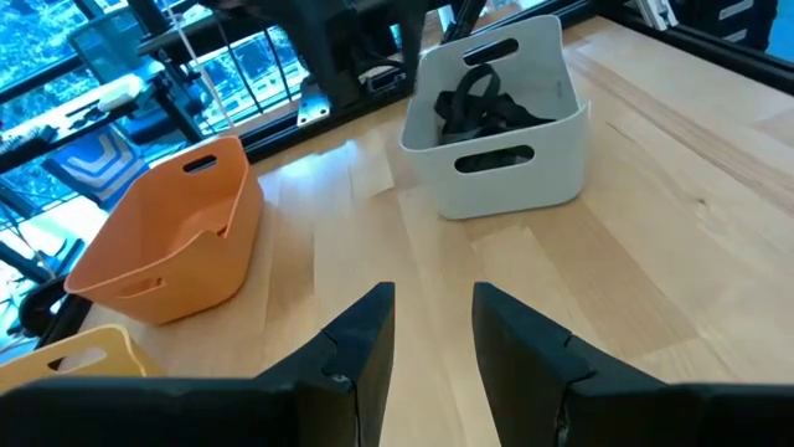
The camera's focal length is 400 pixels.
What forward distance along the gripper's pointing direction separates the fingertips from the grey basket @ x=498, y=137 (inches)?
7.5 in.
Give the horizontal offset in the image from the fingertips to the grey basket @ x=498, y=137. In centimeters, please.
5.8 cm right to line up with the grey basket @ x=498, y=137.
